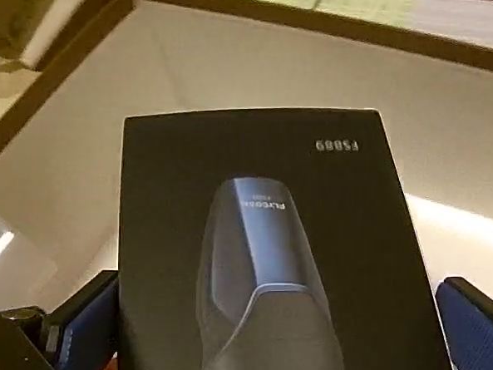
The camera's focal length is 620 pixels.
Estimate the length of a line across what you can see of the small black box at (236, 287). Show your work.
Actual size ≈ 6.5 cm
Opposite edges: (120, 287), (429, 287)
Size in pixels = 429 − 120 = 309 px
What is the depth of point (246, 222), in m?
0.129
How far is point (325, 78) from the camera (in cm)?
29.8
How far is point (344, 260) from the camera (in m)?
0.129
